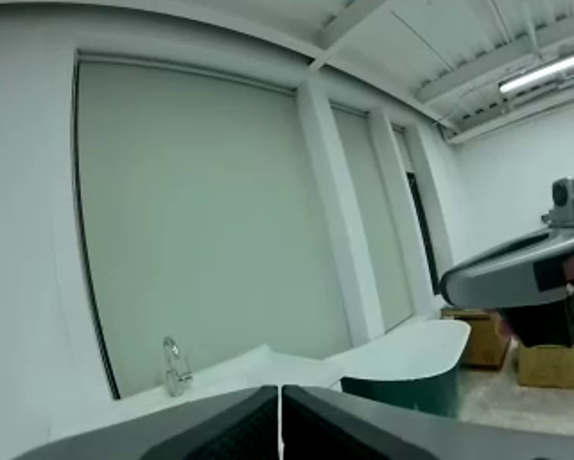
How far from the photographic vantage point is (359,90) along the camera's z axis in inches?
99.37

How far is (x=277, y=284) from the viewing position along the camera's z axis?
1.61m

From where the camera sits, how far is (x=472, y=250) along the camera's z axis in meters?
3.69

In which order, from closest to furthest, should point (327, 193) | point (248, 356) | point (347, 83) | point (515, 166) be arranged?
1. point (248, 356)
2. point (327, 193)
3. point (347, 83)
4. point (515, 166)

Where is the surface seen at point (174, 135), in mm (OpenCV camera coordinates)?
(-622, -538, 1431)

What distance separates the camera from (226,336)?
133.4cm

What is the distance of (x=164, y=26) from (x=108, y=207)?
3.678 ft

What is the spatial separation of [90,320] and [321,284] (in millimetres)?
1406

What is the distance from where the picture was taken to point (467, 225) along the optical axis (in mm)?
3760

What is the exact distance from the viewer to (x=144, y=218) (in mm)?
1227

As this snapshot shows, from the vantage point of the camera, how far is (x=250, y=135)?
1.77 metres

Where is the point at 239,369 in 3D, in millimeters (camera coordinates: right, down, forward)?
(-220, 643, 1141)

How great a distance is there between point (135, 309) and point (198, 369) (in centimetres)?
42.6

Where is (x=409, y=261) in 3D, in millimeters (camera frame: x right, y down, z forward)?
(1242, 301, 2593)

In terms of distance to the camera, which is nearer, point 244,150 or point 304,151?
point 244,150

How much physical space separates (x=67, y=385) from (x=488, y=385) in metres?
2.56

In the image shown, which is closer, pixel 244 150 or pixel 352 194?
pixel 244 150

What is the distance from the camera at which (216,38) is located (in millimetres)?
1548

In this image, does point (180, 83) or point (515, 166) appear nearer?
point (180, 83)

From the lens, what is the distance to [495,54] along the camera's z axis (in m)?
2.34

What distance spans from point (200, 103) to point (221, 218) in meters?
0.75

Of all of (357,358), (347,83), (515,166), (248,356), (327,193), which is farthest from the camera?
(515,166)

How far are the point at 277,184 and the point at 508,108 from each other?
160.17 inches
